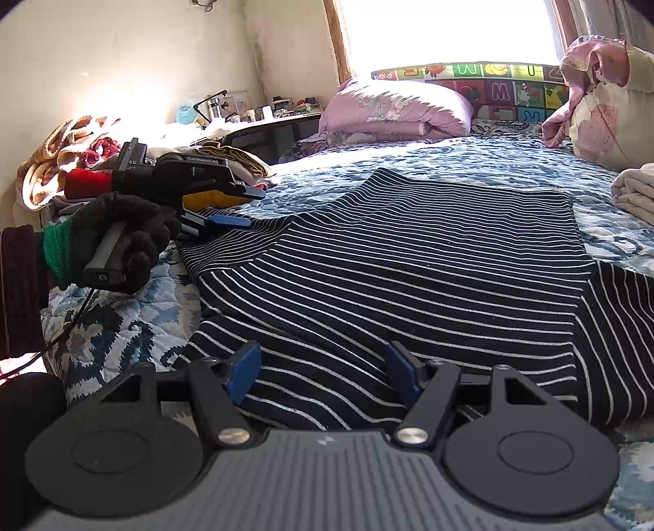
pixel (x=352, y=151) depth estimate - 1031 mm.
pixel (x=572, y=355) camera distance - 107 mm.
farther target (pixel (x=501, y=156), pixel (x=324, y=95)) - Pixel (x=324, y=95).
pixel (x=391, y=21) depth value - 1357 mm.
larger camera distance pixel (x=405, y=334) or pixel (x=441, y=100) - Pixel (x=441, y=100).
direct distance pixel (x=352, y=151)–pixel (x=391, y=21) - 1217 mm.
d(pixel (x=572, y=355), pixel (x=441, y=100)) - 1292 mm.
